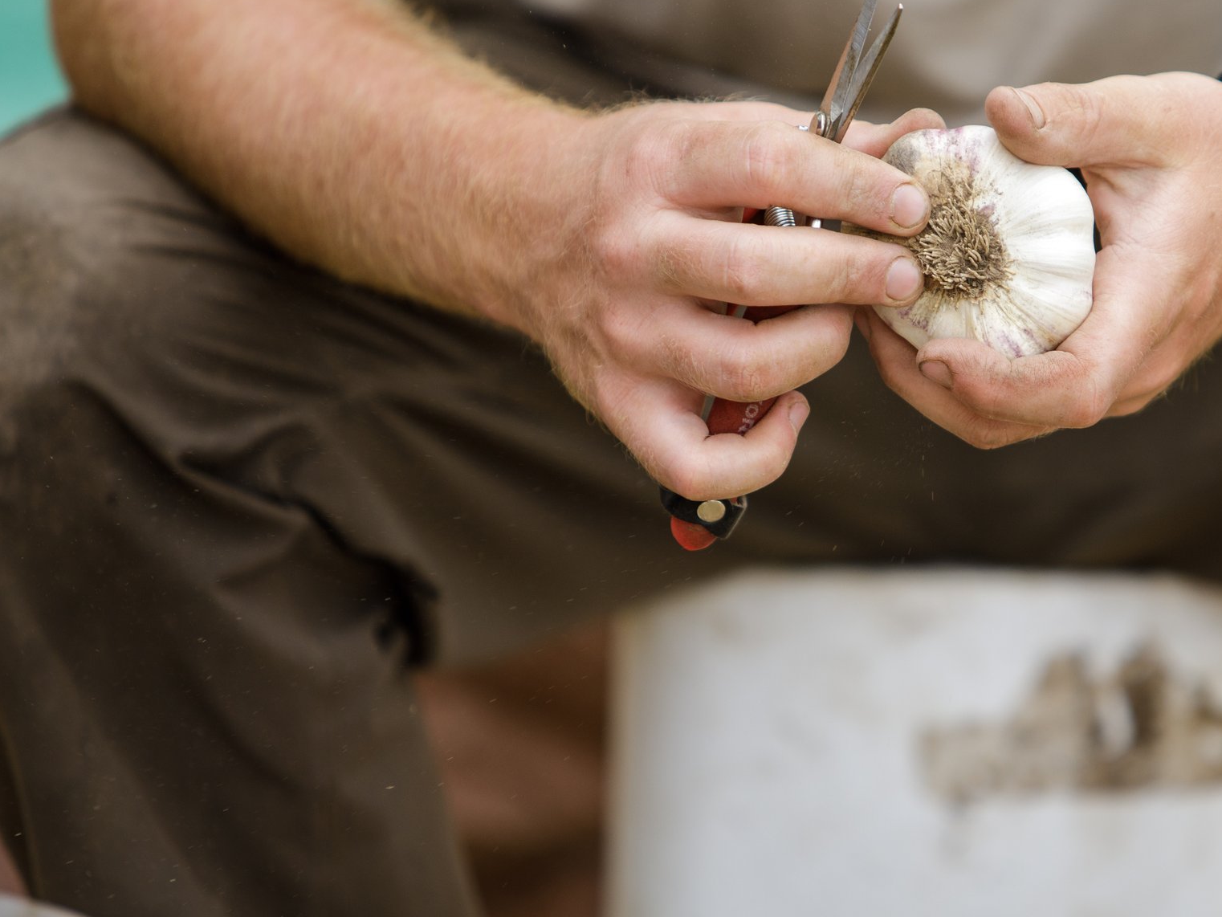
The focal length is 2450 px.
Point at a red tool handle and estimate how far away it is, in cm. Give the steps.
Pixel: (726, 425)
Edge pixels: (686, 549), (774, 307)
Size in pixels = sqrt((774 - 686)^2 + (549 - 307)^2) = 258 px
True size ≈ 7.1 cm
Distance = focal length * true size / size in pixels = 2450 * 7.1 / 258 = 67.4 cm
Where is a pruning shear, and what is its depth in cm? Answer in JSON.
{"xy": [826, 126], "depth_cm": 66.3}
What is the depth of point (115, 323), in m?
0.737
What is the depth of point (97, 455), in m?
0.730
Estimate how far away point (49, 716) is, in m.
0.729
